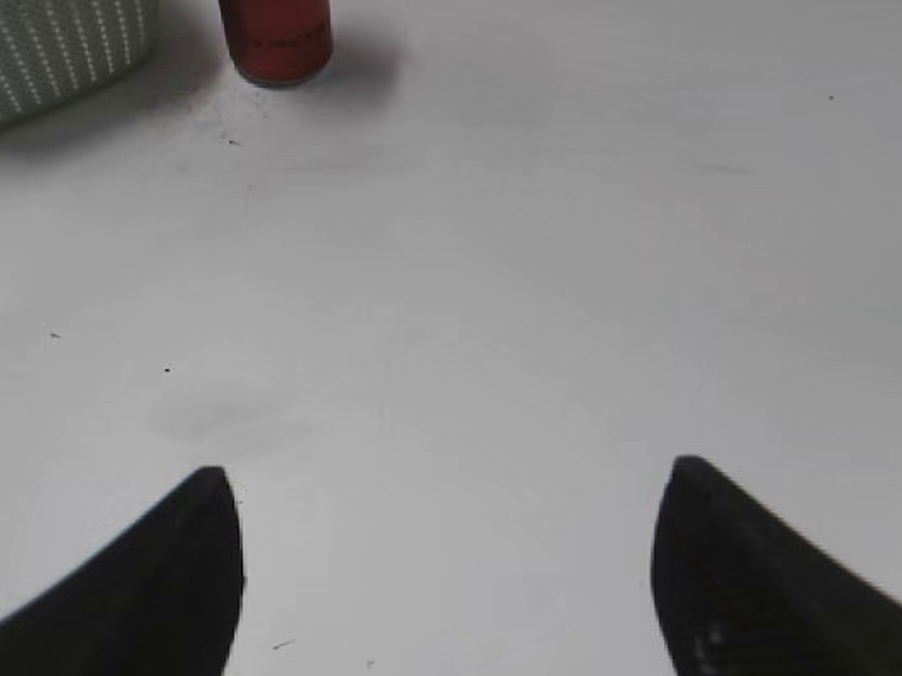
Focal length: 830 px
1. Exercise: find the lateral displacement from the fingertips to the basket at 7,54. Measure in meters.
left 0.194
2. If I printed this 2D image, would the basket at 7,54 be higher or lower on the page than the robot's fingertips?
higher
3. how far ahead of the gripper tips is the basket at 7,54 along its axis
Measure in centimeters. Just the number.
30.1
